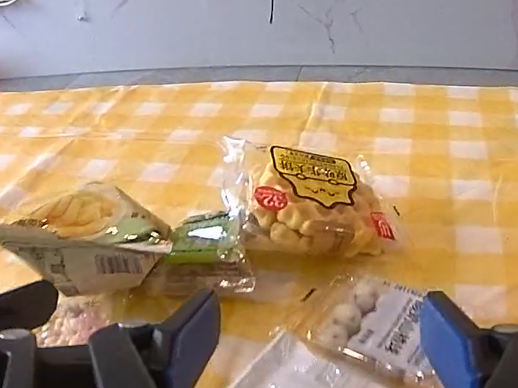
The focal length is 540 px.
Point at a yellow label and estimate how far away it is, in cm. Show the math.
Pixel: (324, 179)
Edges: (276, 170), (356, 188)
Size in the image = sqrt((356 - 276)^2 + (188 - 170)^2) = 82 px
True size: about 5.3 cm
Depth = focal length * true size / size in the image = 540 * 5.3 / 82 = 34.9 cm
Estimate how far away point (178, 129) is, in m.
0.494
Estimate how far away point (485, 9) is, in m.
1.431
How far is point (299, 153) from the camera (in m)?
0.348
